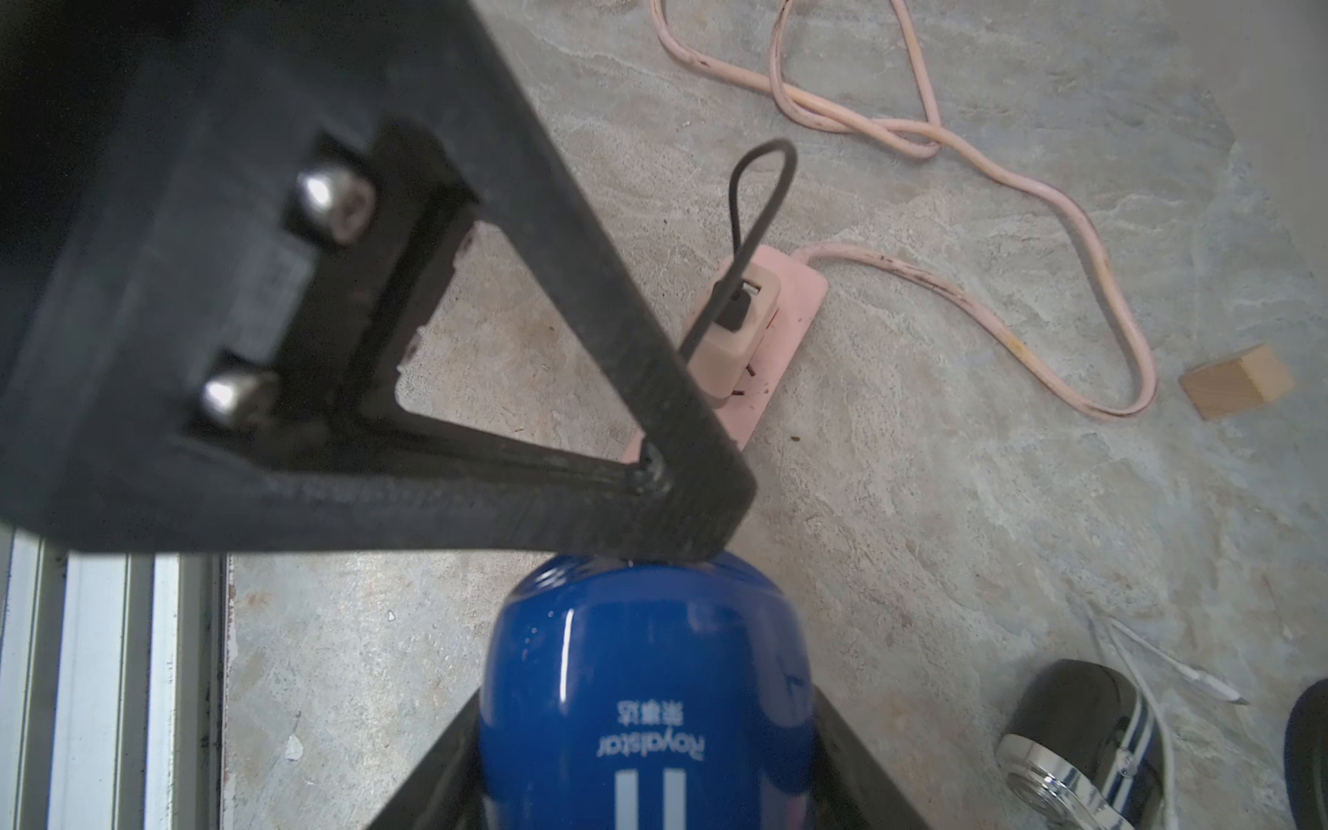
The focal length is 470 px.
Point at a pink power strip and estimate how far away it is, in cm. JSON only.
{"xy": [795, 299], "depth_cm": 25.1}
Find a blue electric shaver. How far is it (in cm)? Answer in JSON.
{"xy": [646, 691], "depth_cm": 6.7}
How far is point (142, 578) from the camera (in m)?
0.191
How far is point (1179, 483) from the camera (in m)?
0.279
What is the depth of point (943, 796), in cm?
21.4
